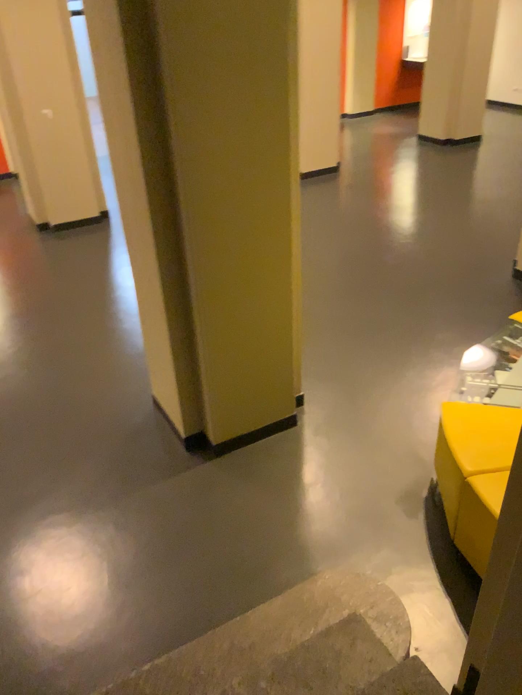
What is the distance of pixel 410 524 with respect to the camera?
2.85m

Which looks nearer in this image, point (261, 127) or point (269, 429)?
point (261, 127)

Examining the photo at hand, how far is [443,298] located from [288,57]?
2809 millimetres

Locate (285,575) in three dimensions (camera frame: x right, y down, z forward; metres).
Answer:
(0.12, 1.06, 2.62)

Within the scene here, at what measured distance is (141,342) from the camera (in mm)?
3662

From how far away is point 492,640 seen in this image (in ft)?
4.03

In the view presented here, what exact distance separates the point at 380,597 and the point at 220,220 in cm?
177

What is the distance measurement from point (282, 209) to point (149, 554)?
5.84ft

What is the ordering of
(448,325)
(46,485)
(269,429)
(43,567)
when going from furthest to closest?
(448,325) > (269,429) > (46,485) > (43,567)

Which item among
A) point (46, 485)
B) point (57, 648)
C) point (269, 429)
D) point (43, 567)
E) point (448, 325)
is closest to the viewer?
point (57, 648)

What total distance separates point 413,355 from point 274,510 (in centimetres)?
169

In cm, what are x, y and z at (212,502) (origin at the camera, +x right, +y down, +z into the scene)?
(-25, 85, 304)

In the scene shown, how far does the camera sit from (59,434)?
3.55 metres

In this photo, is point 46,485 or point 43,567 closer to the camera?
point 43,567

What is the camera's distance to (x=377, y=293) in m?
4.91

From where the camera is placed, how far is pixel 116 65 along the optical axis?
7.89 ft

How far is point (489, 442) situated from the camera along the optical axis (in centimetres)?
254

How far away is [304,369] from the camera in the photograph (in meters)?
3.99

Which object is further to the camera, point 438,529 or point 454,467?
point 438,529

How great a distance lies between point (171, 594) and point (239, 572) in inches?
12.4

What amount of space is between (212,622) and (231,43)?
2.39 meters

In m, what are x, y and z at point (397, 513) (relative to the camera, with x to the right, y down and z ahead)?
(0.69, 0.87, 2.91)

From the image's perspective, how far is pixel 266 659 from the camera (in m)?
2.09
